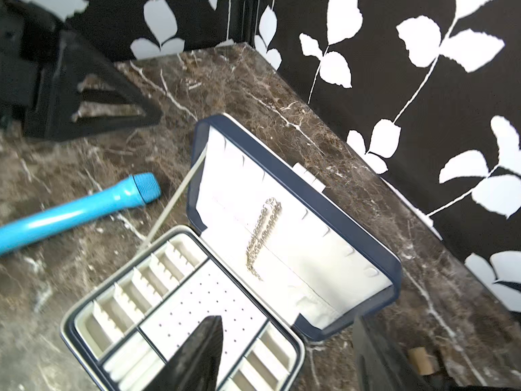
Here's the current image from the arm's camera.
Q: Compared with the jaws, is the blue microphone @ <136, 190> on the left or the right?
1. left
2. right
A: 1. left
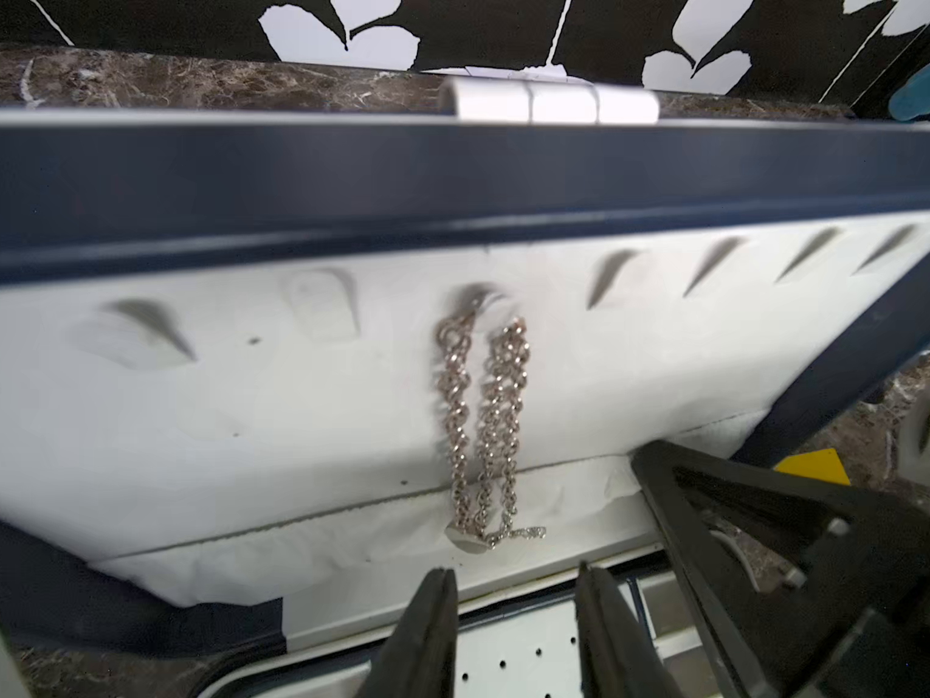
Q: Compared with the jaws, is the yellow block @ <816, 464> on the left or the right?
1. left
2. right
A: 2. right
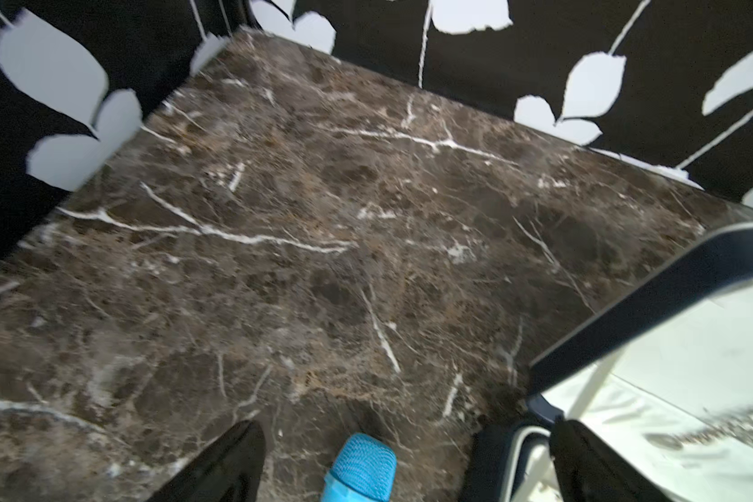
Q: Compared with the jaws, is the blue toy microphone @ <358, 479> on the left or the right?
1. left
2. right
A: 1. left
